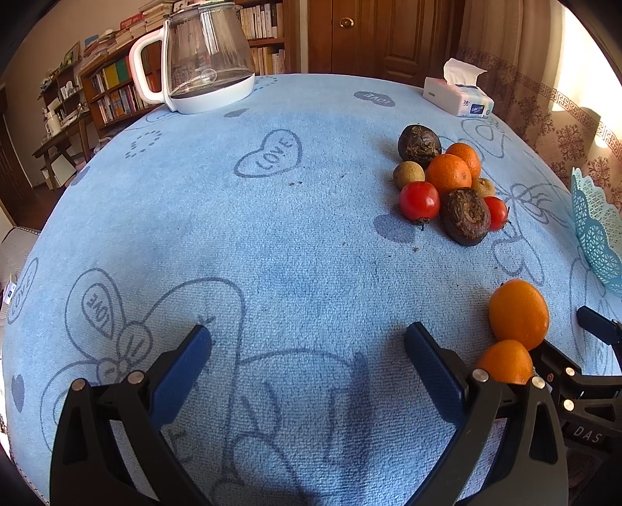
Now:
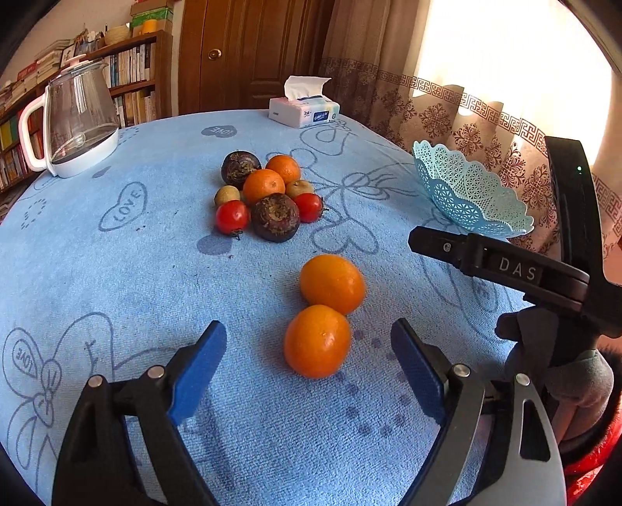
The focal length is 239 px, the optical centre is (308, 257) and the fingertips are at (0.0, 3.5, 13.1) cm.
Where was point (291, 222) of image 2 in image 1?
[483, 228]
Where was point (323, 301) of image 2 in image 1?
[518, 337]
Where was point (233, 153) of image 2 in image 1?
[415, 126]
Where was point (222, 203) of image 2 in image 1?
[409, 182]
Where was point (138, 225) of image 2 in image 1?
[292, 180]
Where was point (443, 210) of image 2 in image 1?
[587, 253]
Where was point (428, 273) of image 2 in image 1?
[572, 320]
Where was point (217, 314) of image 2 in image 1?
[398, 321]
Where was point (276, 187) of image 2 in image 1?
[466, 181]
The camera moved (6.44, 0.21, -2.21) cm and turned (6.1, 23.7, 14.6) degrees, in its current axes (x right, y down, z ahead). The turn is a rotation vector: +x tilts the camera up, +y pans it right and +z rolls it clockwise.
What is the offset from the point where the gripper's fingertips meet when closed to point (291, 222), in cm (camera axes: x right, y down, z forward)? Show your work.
Match in image 1: (483, 228)
Lens distortion: too large to triangulate
Depth ≈ 19.2 cm
Right of the camera = (x − centre x) × depth ÷ focal length = (291 − 308) × 19.2 ÷ 239 = -1.4 cm
Down from the camera = (y − centre y) × depth ÷ focal length = (222 − 257) × 19.2 ÷ 239 = -2.8 cm
Offset = (right, down, depth) − fingertips = (-1.4, -2.8, 19.2) − (0.0, 3.5, 13.1) = (-1.4, -6.3, 6.1) cm
Between the fingers? no
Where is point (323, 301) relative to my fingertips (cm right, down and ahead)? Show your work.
Match in image 1: (518, 337)
Lens distortion: too large to triangulate
Depth ≈ 14.2 cm
Right of the camera = (x − centre x) × depth ÷ focal length = (323 − 308) × 14.2 ÷ 239 = 0.9 cm
Down from the camera = (y − centre y) × depth ÷ focal length = (301 − 257) × 14.2 ÷ 239 = 2.6 cm
Offset = (right, down, depth) − fingertips = (0.9, 2.6, 14.2) − (0.0, 3.5, 13.1) = (0.9, -0.9, 1.1) cm
Between the fingers? maybe
